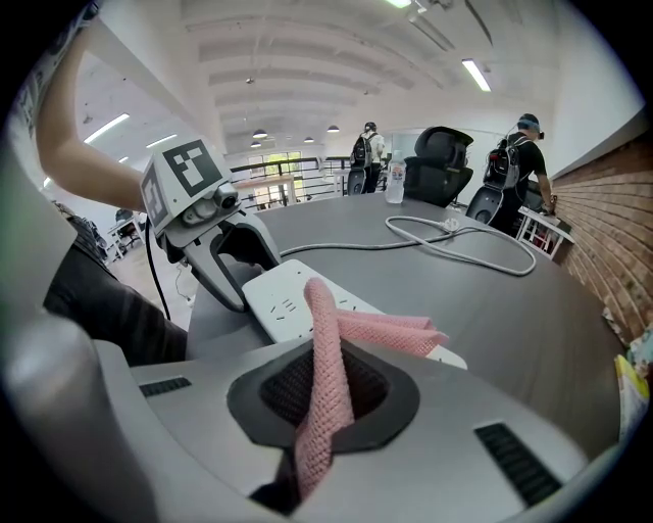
Find a power strip. Give the pixel, then the depth in centimeters.
(278, 297), 15.2 cm
